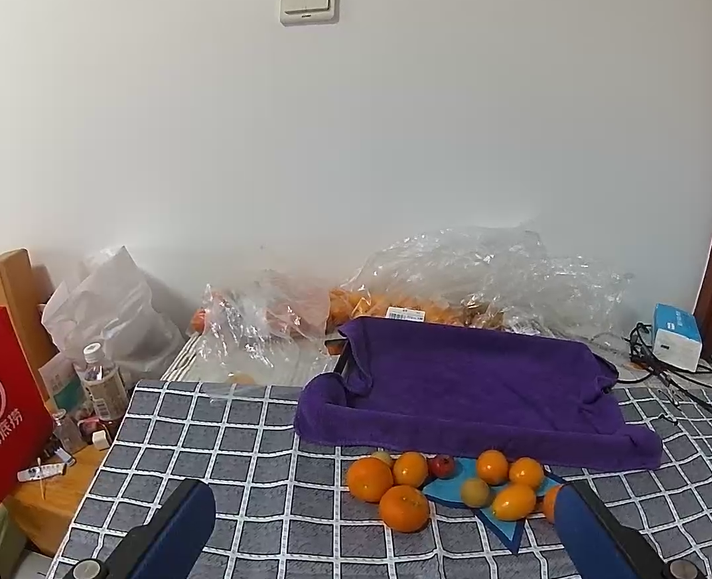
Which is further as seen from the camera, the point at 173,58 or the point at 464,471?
the point at 173,58

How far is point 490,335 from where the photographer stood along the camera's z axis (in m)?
0.531

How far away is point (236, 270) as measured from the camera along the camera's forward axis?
0.704m

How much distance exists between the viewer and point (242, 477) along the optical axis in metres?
0.342

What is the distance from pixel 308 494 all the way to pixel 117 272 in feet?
1.516

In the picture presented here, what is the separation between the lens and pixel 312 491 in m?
0.326

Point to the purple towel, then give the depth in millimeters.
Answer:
(472, 390), 459 millimeters

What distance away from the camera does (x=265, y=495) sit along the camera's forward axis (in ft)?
1.055

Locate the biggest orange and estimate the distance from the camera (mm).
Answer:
(404, 508), 282 mm

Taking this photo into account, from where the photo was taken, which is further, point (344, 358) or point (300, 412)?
point (344, 358)

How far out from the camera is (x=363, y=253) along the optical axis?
2.215ft

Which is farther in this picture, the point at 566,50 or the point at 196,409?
the point at 566,50

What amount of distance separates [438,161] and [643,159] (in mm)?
371

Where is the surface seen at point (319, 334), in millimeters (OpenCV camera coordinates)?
(-46, 56, 505)

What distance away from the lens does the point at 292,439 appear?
1.259 feet

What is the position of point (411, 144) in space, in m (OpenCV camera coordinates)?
(0.082, -0.229, 0.607)

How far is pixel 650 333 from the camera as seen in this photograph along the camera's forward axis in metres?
0.629

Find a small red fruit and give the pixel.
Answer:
(440,467)

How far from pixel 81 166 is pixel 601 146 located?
0.936 m

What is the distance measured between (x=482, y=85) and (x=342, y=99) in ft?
0.705

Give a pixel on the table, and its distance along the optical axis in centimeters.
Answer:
[326, 570], 25.1 centimeters
